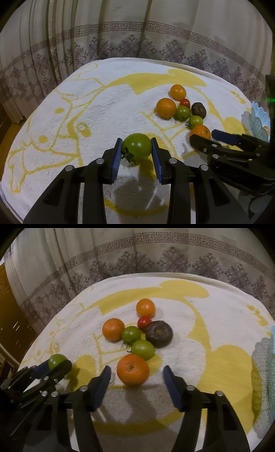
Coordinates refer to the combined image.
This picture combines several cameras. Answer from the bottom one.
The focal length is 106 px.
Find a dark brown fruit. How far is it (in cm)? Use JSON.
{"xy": [159, 334], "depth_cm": 14.6}
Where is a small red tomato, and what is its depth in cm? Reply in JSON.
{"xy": [144, 322], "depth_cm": 16.8}
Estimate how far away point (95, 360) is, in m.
0.160
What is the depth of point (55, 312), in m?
0.779
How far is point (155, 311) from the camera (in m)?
0.193
